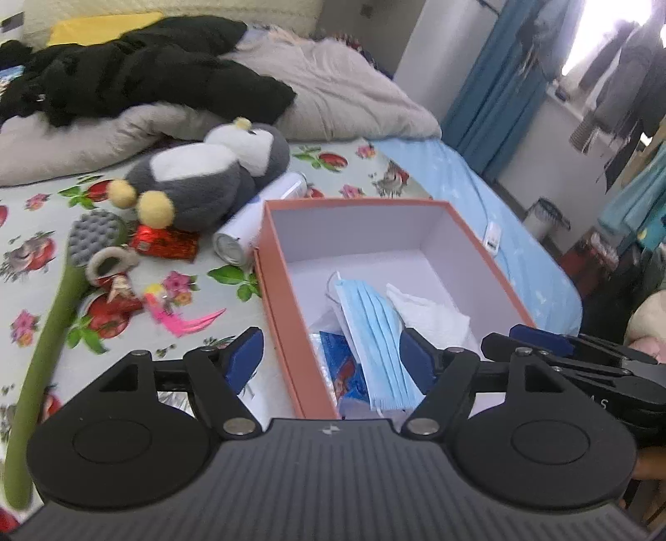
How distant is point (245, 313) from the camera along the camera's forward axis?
39.6 cm

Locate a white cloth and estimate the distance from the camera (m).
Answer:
(433, 316), 0.382 m

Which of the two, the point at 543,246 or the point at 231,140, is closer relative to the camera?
the point at 231,140

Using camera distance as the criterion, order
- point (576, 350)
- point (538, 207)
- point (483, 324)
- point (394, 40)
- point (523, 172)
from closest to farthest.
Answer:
point (576, 350), point (483, 324), point (394, 40), point (538, 207), point (523, 172)

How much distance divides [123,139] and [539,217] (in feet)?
7.43

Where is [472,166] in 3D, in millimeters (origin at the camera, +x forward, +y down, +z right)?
(2234, -762, 1118)

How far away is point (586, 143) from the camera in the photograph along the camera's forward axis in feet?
3.79

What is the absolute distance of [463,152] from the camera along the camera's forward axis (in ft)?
7.34

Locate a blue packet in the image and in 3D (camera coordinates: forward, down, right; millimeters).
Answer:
[341, 362], at (361, 121, 11)

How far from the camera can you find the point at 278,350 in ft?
1.18

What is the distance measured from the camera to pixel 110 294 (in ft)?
1.03

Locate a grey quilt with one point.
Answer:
[341, 96]

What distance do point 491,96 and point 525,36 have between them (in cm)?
74.9

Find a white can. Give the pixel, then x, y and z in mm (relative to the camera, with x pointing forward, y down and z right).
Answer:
[250,225], at (421, -51, -114)

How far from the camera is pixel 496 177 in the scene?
2.23 metres

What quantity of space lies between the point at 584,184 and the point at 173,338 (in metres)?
2.42

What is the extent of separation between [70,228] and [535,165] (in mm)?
2598

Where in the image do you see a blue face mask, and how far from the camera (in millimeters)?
(375,329), 341 millimeters

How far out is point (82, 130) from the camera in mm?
445

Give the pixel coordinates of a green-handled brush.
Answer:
(54, 316)

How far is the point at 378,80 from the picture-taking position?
1024 mm

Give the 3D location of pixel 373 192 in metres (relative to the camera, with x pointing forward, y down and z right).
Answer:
(0.659, -0.150, 0.088)

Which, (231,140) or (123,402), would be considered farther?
(231,140)
